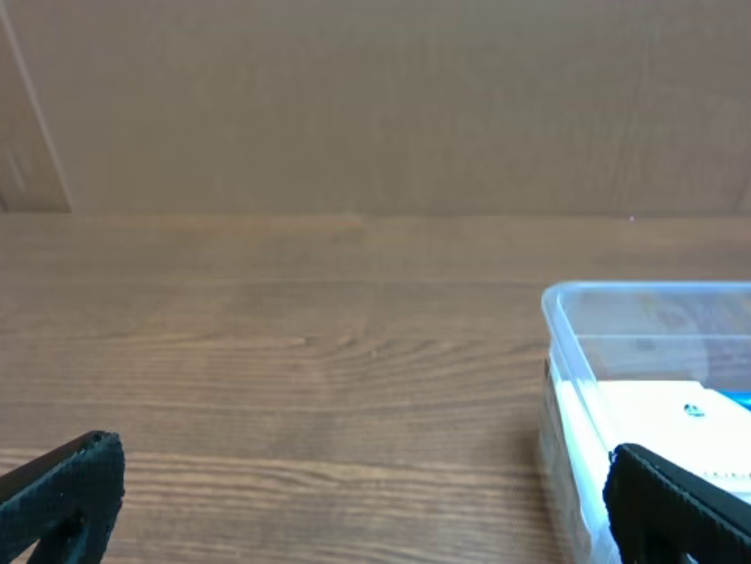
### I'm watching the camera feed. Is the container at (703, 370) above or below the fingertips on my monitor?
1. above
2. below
1

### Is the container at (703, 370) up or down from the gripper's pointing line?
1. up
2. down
2

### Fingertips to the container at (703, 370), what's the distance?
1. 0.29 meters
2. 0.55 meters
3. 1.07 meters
1

